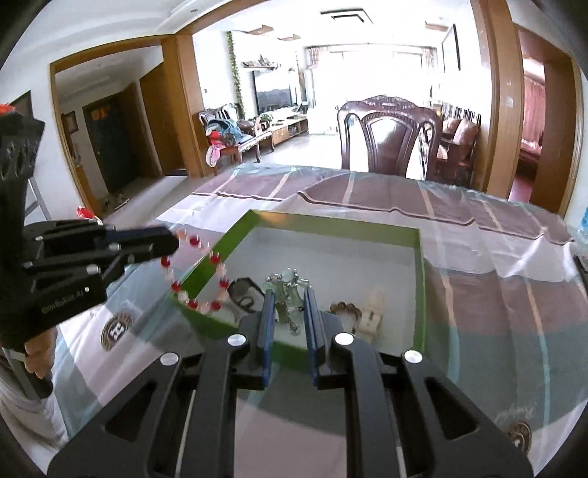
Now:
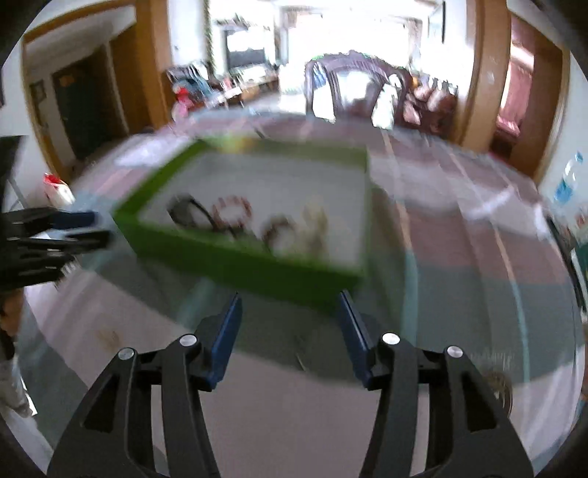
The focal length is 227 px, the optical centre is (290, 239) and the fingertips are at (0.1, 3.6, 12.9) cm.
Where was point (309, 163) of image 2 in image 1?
[362, 240]
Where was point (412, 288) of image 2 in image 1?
[454, 358]
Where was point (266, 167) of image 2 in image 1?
[320, 243]
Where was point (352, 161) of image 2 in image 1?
[404, 239]
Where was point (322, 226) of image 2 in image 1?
[383, 316]
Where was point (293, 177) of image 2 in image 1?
[346, 253]
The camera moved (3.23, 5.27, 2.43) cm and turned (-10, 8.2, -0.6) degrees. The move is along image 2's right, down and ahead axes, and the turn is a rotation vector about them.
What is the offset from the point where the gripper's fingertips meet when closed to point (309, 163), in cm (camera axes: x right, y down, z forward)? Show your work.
Same point in image 1: (362, 240)
Lens distortion: too large to triangulate
Depth by eye ≈ 31.0 cm
Right of the camera ≈ 2.7 cm
Down from the camera ≈ -10.7 cm
From the fingertips = (right, down, depth) - fingertips = (2.7, -10.7, 31.0) - (0.1, 3.6, 12.9) = (2.6, -14.3, 18.1) cm
Between the fingers? no
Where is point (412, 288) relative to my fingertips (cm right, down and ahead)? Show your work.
Same point in image 1: (454, 358)
Lens distortion: too large to triangulate
Depth by eye ≈ 20.1 cm
Right of the camera ≈ 12.2 cm
Down from the camera ≈ 4.9 cm
From the fingertips = (right, down, depth) - fingertips = (12.2, 4.9, 20.1) - (0.1, 3.6, 12.9) = (12.1, 1.3, 7.2) cm
Between the fingers? no
